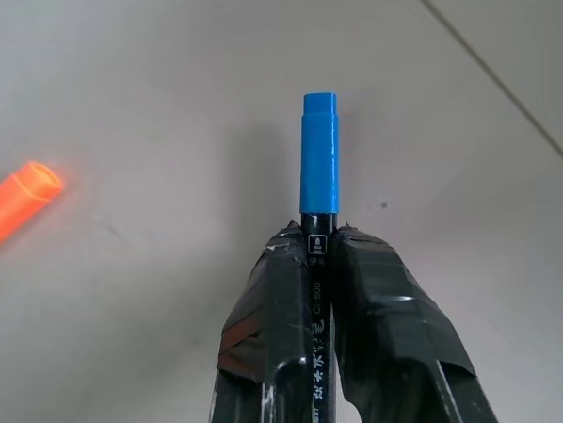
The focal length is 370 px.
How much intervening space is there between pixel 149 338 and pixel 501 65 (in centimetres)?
13.3

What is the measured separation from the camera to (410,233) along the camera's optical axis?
0.339ft

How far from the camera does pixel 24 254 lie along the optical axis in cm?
10.9

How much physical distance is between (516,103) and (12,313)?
164 millimetres

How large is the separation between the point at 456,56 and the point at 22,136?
0.14 m

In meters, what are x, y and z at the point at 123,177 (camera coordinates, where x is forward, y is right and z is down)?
(0.111, -0.047, -0.010)

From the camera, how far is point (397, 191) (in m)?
0.10

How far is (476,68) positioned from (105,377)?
0.14 m

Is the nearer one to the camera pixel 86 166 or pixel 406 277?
pixel 406 277

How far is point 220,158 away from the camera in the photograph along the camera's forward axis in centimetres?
11.1

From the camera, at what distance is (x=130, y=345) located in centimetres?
10.4

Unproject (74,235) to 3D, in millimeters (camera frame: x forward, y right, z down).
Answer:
(109, -61, 7)

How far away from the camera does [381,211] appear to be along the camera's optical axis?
0.10 m

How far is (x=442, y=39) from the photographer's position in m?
0.11

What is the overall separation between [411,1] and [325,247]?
0.09 metres

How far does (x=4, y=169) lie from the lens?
0.11m

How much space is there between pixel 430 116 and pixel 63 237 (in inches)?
4.52

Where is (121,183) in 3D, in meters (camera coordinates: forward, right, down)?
(0.111, -0.048, -0.008)

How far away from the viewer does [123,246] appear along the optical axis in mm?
109
